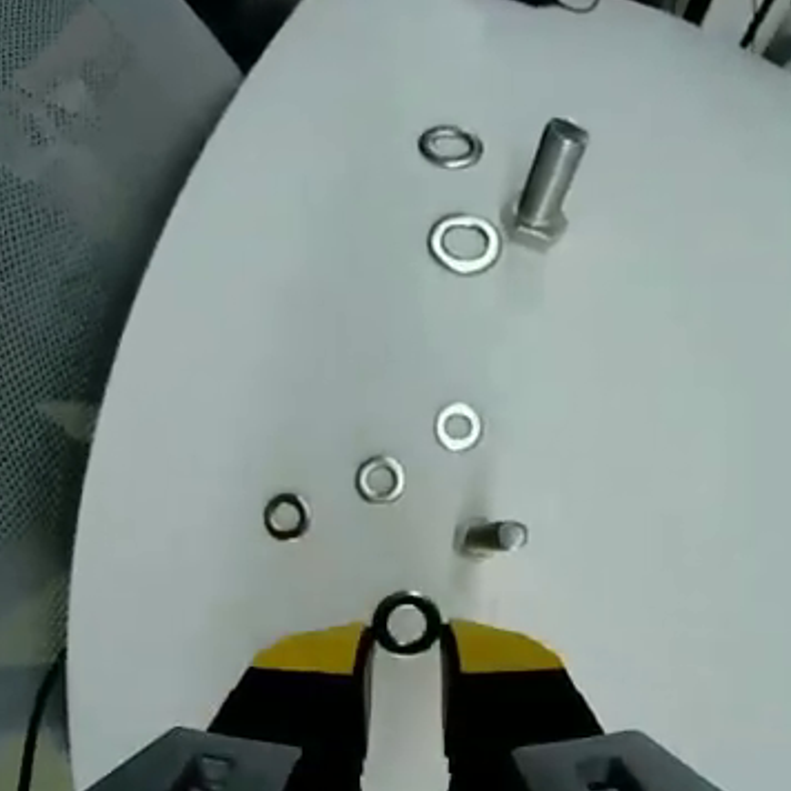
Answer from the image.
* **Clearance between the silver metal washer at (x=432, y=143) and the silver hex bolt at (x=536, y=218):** 3.9 centimeters
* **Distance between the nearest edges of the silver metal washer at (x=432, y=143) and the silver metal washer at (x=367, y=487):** 16.2 centimeters
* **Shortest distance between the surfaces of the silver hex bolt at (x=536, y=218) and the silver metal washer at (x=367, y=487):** 12.2 centimeters
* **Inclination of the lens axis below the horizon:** 72 deg
